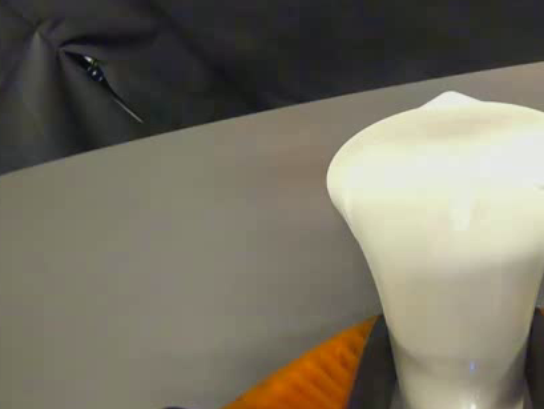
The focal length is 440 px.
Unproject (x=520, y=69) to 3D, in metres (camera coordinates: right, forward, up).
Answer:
(0.144, 0.216, 0.093)

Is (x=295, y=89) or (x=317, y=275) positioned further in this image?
(x=295, y=89)

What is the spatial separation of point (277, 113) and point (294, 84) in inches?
18.92

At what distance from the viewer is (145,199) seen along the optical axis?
0.261m

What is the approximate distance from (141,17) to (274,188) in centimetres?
58.2

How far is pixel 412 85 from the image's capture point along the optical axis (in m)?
0.237

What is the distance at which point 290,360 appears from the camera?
0.199 m

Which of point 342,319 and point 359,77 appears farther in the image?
point 359,77

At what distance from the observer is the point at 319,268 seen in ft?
0.687

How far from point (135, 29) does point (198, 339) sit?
646 millimetres

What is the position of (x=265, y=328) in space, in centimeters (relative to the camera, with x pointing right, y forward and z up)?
(-0.7, 20.6, -6.8)

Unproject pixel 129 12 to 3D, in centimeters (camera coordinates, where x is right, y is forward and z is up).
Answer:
(-27.3, 64.6, 33.6)

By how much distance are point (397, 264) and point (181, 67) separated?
2.258 feet

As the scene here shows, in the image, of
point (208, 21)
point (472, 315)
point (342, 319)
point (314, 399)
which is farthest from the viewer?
point (208, 21)

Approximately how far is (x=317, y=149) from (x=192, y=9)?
0.506 meters

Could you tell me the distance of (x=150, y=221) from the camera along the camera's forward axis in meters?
0.253

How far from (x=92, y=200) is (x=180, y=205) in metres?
0.077

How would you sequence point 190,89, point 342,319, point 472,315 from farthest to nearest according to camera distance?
point 190,89 > point 342,319 > point 472,315

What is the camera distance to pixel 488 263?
136 millimetres

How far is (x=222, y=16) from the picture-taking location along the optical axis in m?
0.613

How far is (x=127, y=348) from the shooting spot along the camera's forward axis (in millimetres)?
236

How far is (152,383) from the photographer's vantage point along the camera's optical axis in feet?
0.735

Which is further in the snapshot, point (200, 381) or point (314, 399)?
point (200, 381)
